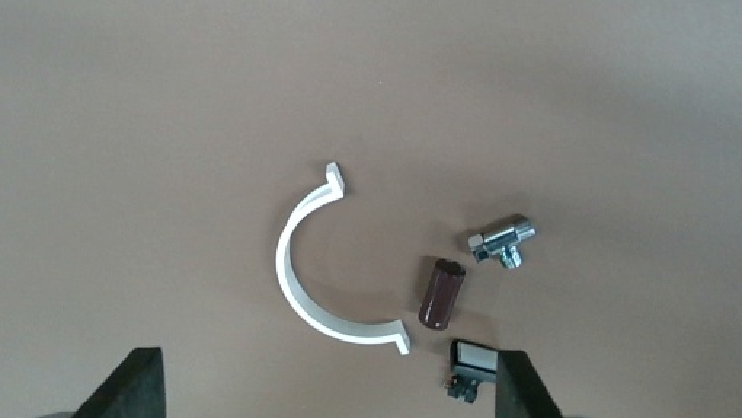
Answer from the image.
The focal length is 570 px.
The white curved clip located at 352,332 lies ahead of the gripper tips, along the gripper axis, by 375 mm.
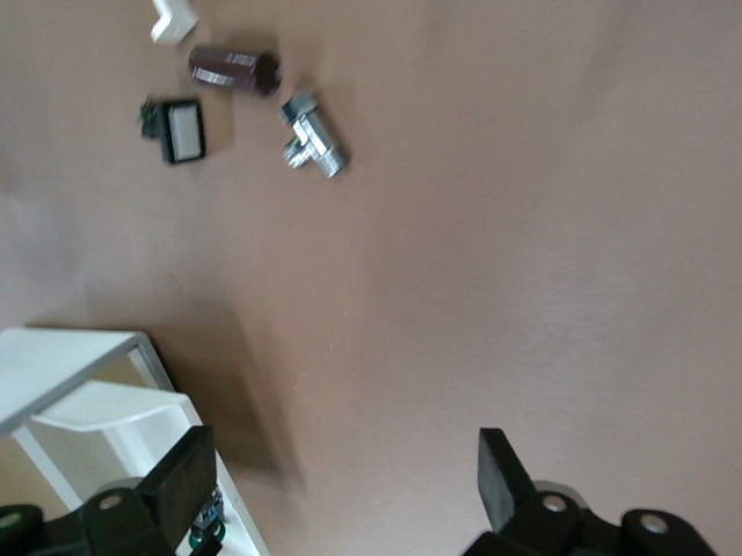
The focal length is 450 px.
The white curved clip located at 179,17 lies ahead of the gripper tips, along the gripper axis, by 183 mm.
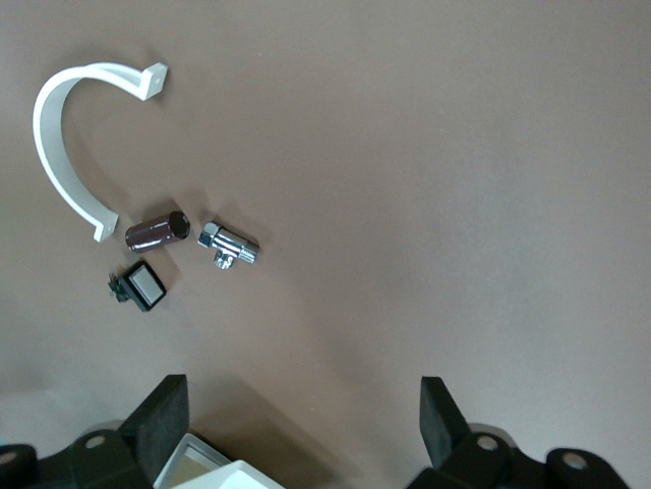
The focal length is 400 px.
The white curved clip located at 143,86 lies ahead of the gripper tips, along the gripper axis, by 171 mm.
